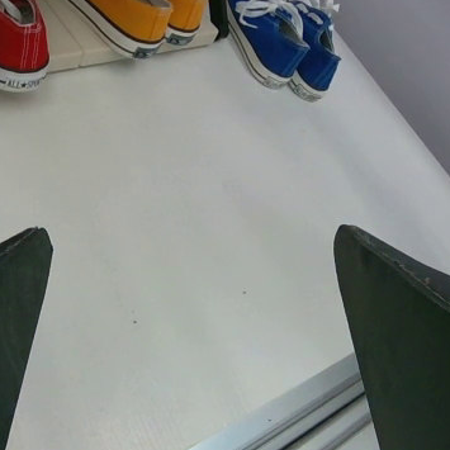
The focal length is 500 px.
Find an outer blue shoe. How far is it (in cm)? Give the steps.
Pixel: (264, 23)
Edge pixels: (234, 36), (295, 8)
Apparent size = √((295 − 234)² + (36 − 8)²) = 67 px
Real size ≈ 9.9 cm
Distance = focal length × real size ÷ apparent size = 500 × 9.9 ÷ 67 = 73.9 cm
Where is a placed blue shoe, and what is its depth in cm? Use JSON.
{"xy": [315, 74], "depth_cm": 72.2}
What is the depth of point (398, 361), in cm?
10.3
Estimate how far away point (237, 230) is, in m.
0.53
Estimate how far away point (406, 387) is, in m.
0.10
